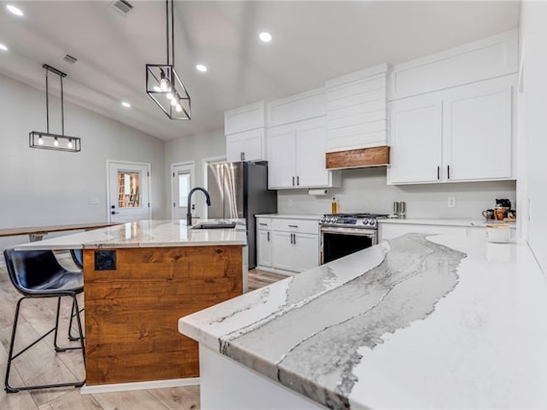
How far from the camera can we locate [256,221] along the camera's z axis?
178 inches

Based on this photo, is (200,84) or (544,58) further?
(200,84)

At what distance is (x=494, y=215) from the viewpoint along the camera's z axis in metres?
2.93

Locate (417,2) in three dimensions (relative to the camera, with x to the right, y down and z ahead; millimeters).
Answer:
(1216, -1714, 2508)

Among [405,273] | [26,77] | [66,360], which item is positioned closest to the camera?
[405,273]

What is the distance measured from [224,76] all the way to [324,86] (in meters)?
1.37

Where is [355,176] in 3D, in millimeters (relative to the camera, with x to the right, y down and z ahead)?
(1121, -388, 4039)

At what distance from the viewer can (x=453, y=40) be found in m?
2.89

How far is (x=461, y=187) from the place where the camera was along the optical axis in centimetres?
321

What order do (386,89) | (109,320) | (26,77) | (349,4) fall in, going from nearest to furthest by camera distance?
1. (109,320)
2. (349,4)
3. (386,89)
4. (26,77)

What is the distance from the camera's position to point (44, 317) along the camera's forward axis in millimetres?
2884

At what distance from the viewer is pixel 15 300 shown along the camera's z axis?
11.2 ft

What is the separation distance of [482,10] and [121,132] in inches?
256

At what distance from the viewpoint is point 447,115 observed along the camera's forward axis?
3.05 m

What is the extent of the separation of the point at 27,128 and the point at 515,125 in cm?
709

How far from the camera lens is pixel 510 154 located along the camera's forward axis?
107 inches

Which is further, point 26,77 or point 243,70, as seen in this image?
point 26,77

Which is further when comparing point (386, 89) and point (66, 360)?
point (386, 89)

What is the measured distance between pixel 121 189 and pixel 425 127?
20.0 feet

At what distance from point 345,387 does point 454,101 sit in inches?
134

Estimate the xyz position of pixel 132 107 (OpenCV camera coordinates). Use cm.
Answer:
(-272, -188, 565)

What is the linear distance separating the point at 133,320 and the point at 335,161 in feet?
9.42

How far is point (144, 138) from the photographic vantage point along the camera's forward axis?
6.95 metres
